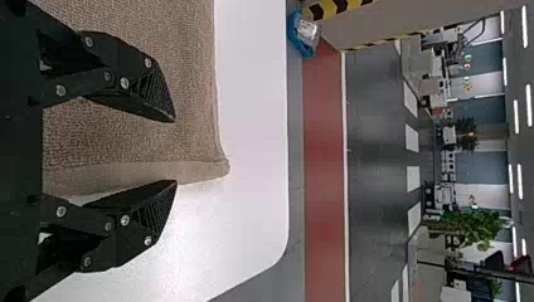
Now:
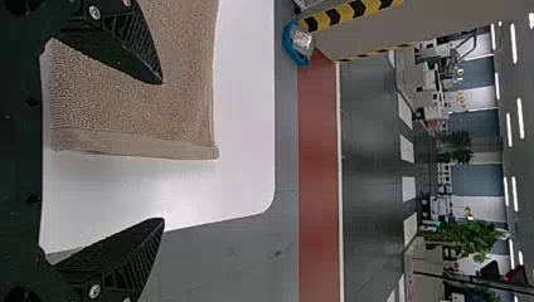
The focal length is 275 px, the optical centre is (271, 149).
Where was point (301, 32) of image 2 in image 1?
[306, 21]
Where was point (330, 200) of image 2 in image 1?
[336, 195]
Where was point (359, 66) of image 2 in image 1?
[365, 54]
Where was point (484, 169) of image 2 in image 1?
[489, 156]
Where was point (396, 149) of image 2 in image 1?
[401, 139]
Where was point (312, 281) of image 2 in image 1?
[318, 278]
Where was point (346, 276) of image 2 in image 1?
[352, 270]
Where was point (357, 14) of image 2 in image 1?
[364, 2]
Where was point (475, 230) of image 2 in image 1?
[479, 219]
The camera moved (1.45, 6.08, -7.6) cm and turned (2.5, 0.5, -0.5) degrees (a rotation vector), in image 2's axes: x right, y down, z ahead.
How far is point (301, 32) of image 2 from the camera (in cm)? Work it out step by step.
Match in image 1: (306, 21)
Lens distortion: small
Corrected for the turn = (306, 21) rotated by (-2.5, -0.5, 0.5) degrees = (304, 36)
Parallax in y = 36 − 32 = 4 px, too small to triangulate
Estimated depth ≈ 208.8 cm
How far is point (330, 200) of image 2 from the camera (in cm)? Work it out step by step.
Match in image 1: (336, 195)
Lens distortion: small
Corrected for the turn = (336, 195) rotated by (-2.5, -0.5, 0.5) degrees = (334, 208)
Parallax in y = 208 − 200 = 8 px, too small to triangulate
Estimated depth ≈ 266.1 cm
